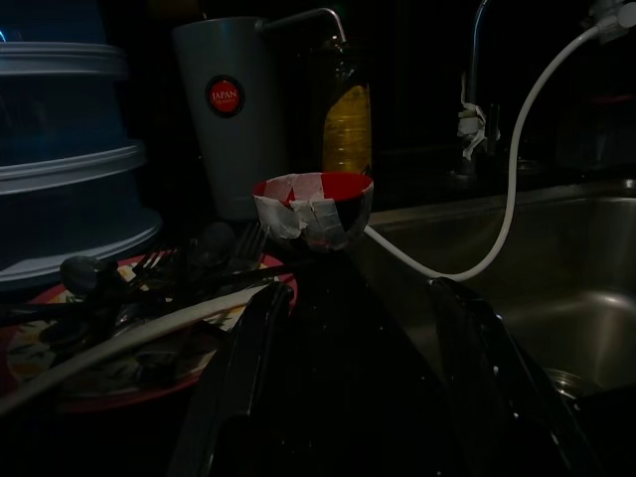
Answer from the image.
Prompt: Tell me whether the spot at (7,295) is closer to the camera than the spot at (611,188).
Response: yes

Prompt: Give me the range from the camera to the spot at (231,259). [centimeters]
Response: 36.1

Prompt: For the spot at (486,320) and the spot at (338,186), whose distance to the camera is larger?
Response: spot at (338,186)

Prompt: How far from the camera would you say the spot at (219,152) is, in centimeters?
Response: 51.7

Prompt: What's the depth of the spot at (184,435) in this frame, in centimeters?
Response: 6.4

